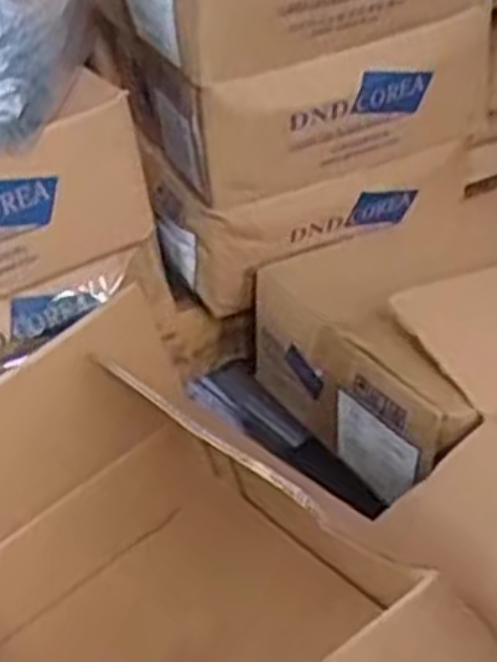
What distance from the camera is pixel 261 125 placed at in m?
0.95

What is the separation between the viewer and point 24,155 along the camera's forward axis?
0.83 m

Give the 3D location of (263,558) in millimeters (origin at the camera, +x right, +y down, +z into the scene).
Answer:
(11, 184, 826)

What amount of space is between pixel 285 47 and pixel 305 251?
0.718 feet

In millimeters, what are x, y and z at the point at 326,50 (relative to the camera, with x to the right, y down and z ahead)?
(74, -269, 961)

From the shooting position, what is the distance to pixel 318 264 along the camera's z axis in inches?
42.07

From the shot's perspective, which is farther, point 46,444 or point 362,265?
point 362,265

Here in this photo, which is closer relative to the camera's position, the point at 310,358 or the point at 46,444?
the point at 46,444

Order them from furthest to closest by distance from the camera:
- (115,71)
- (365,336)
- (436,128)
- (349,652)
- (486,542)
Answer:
1. (115,71)
2. (436,128)
3. (365,336)
4. (486,542)
5. (349,652)

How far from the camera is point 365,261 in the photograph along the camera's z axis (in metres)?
1.10

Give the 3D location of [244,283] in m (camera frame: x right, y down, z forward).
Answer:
(-0.005, -0.051, 1.065)

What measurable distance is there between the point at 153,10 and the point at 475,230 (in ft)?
1.60

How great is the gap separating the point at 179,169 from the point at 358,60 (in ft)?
0.72

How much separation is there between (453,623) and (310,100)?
51.0 cm

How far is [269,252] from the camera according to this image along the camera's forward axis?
104.9cm

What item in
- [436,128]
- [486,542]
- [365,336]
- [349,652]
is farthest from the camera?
[436,128]

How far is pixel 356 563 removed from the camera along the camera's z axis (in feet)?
2.69

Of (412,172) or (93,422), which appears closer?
(93,422)

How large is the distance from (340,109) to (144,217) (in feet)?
0.74

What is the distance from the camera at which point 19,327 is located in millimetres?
906

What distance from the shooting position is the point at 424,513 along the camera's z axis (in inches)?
31.61

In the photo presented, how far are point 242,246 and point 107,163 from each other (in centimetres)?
20.4

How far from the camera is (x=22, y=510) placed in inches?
32.75
